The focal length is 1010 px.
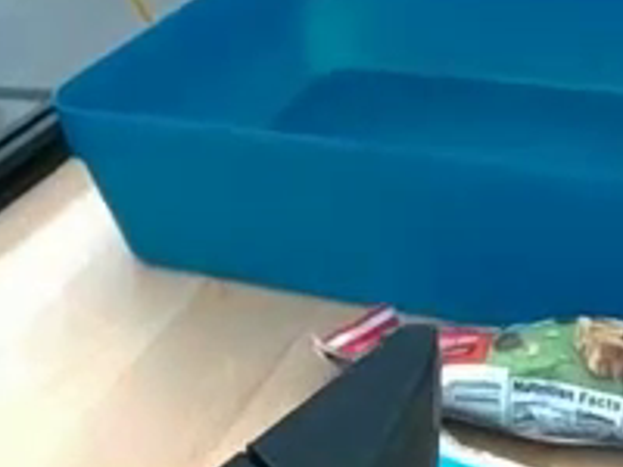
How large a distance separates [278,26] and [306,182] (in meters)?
0.178

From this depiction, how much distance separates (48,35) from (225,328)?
2636 mm

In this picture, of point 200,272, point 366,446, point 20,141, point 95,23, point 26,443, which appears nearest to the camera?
point 366,446

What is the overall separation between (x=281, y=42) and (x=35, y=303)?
0.173 metres

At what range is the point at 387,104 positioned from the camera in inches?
18.52

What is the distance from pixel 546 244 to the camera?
29.1 cm

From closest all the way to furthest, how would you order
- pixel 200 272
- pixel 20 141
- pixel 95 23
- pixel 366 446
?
pixel 366 446 < pixel 200 272 < pixel 20 141 < pixel 95 23

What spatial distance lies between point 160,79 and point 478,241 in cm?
17.0

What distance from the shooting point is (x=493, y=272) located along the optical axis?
309 mm

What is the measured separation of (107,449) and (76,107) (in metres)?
0.125

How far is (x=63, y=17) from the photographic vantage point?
116.33 inches

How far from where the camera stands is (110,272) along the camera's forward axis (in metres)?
0.395

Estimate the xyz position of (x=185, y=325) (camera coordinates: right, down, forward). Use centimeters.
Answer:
(-4.1, 3.1, 35.9)

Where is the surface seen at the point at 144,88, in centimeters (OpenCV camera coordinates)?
(-6.3, -5.7, 41.0)

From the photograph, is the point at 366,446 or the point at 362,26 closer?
the point at 366,446

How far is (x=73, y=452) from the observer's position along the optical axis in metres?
0.320

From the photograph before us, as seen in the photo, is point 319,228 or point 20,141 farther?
point 20,141

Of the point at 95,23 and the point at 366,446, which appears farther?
the point at 95,23

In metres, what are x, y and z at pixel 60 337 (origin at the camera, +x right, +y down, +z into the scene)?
(-0.083, 0.035, 0.368)

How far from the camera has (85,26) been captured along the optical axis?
286.3 centimetres

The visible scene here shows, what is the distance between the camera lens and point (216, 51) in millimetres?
444

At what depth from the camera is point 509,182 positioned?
284mm

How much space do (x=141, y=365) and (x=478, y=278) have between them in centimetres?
11.5
